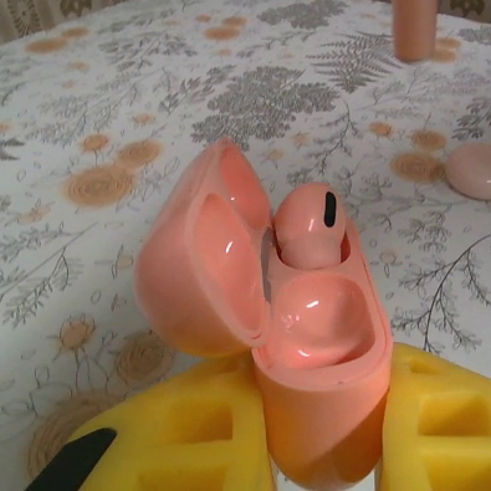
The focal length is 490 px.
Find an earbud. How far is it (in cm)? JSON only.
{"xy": [308, 218], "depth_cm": 9.4}
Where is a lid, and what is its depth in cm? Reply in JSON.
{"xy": [201, 264], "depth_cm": 6.1}
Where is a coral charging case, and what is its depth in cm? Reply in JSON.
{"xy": [218, 292], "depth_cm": 6.1}
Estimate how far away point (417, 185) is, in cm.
33.6
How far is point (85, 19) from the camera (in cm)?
56.6
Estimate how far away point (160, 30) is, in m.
0.544
